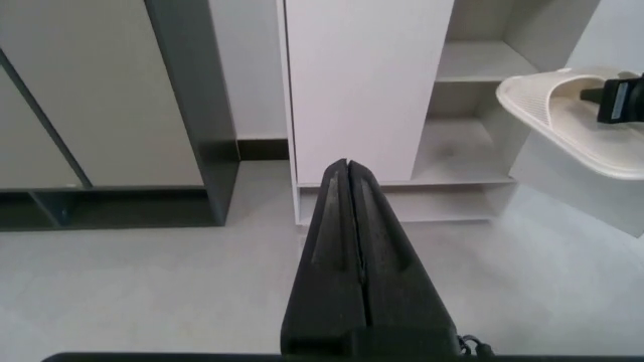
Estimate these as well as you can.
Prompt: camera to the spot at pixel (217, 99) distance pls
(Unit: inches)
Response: 26.7 inches.

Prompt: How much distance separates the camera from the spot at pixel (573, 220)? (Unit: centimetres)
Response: 72.7 centimetres.

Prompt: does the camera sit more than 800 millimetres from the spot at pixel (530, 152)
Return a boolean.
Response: False

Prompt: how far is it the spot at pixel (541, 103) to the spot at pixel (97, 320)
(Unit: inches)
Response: 28.7 inches.

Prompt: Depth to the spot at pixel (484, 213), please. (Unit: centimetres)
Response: 70.6 centimetres.

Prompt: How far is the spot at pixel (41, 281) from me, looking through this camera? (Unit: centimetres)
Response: 62.6 centimetres.

